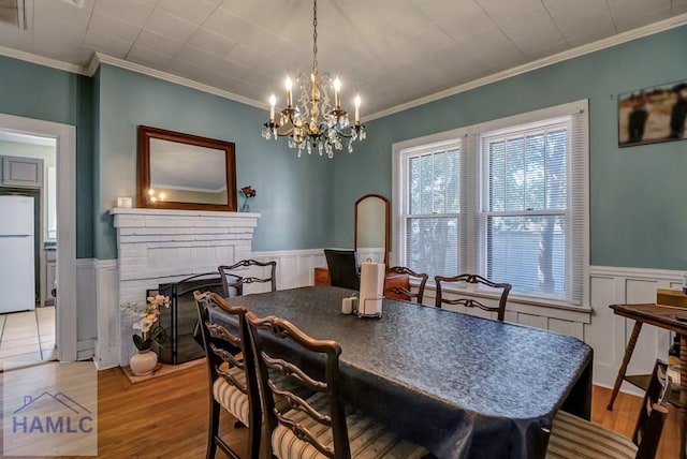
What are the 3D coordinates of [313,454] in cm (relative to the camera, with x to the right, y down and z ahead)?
(-10, 78, 114)

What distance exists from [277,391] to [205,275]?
99.8 inches

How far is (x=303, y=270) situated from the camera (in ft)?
14.6

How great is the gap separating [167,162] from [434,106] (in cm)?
292

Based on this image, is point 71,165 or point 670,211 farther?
point 71,165

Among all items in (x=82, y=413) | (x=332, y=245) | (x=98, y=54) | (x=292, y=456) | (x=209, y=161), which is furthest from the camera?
(x=332, y=245)

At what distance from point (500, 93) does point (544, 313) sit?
6.95 ft

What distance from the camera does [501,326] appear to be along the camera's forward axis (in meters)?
1.68

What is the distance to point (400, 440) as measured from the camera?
3.98 feet

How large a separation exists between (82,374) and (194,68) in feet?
9.69

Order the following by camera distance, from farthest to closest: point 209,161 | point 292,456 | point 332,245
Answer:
point 332,245 > point 209,161 > point 292,456

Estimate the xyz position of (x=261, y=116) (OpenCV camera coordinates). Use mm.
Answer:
(-1011, -1395, 4031)

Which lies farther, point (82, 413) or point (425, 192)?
point (425, 192)

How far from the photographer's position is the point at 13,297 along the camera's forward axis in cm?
471

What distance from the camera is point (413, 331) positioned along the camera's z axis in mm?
1584

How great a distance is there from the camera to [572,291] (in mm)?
2795

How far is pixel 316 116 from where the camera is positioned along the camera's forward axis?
202 cm

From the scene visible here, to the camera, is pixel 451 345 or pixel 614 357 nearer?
pixel 451 345

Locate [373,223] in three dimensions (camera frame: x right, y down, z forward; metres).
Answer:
(0.39, -0.08, 4.31)

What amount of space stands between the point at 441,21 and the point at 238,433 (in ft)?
10.3

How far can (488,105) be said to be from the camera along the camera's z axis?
10.8 feet

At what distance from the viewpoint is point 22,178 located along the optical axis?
502 cm

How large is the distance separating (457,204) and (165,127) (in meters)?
3.13
